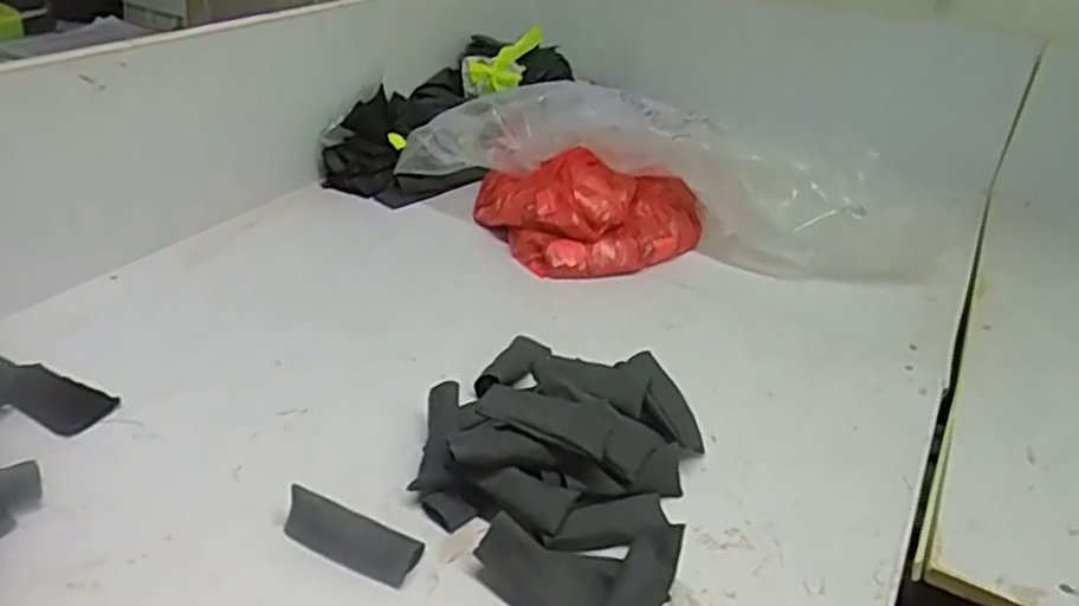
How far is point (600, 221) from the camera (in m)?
0.981
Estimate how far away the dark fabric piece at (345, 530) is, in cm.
57.3
